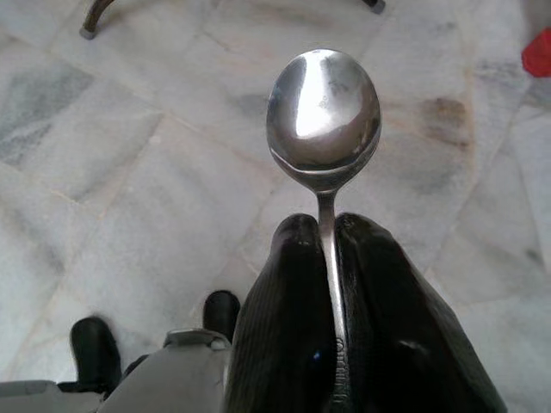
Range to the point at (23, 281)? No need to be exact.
Estimated at 26 inches.

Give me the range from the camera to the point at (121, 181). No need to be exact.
About 27 inches.

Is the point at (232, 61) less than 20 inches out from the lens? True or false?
False.

